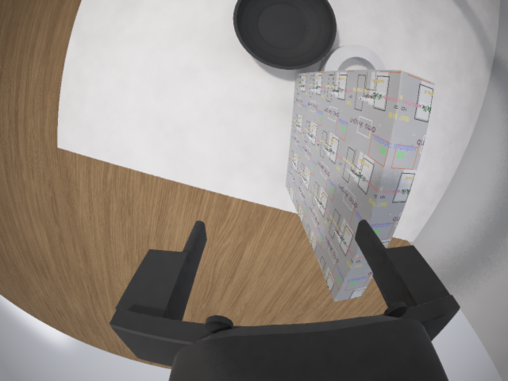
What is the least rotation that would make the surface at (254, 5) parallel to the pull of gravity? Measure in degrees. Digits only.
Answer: 56
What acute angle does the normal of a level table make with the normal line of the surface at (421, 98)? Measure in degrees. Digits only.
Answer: 0
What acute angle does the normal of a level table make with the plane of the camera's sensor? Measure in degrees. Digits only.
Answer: 62
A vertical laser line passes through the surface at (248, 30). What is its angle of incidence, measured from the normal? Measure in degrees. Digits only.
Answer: 35
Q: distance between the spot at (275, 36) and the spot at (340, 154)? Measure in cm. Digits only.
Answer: 20.6
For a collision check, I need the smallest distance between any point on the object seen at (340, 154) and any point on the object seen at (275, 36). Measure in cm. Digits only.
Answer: 0.6
